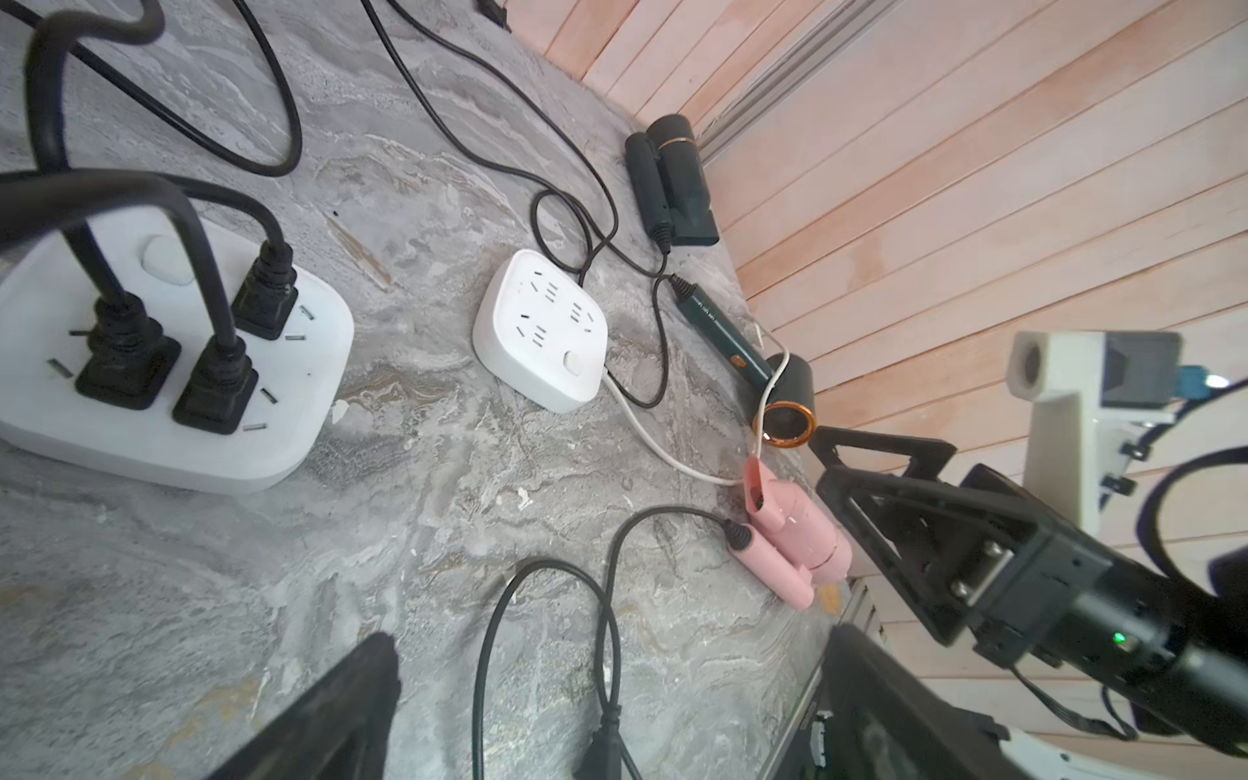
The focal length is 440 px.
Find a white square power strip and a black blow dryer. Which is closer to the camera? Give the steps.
White square power strip: pixel (539, 329), depth ≈ 30.1 cm
Black blow dryer: pixel (660, 153), depth ≈ 54.4 cm
Comparison: 30.1 < 54.4
Closer to the camera: white square power strip
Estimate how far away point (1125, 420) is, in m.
0.19
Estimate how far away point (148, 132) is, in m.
0.20
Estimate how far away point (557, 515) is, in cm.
30.0
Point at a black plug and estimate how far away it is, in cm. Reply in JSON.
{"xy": [604, 756], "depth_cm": 24.7}
